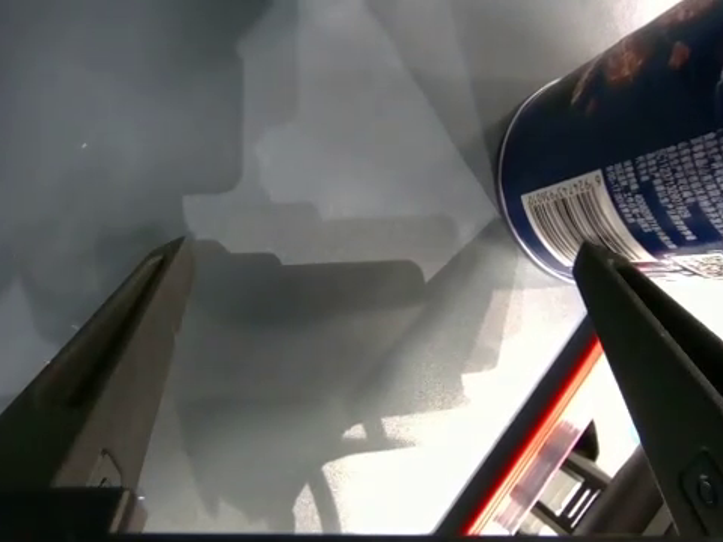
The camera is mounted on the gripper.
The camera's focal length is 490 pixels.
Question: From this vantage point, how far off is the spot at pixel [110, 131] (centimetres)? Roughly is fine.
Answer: 13 cm.

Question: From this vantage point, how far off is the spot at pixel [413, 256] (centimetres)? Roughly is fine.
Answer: 15 cm.

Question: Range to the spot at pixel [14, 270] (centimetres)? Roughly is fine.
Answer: 13 cm.

